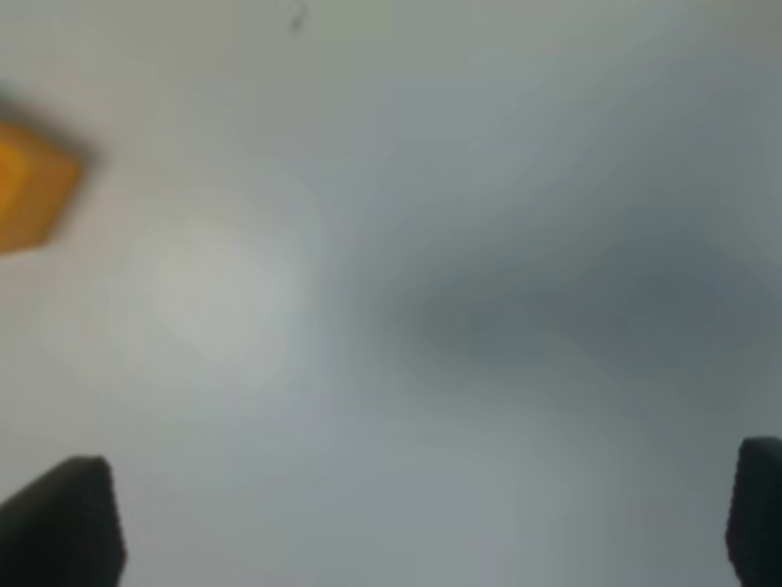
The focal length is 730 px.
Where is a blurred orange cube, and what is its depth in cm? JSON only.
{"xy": [31, 184], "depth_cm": 25.4}
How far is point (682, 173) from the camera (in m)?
0.272
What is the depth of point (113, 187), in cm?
27.4
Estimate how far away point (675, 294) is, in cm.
27.6
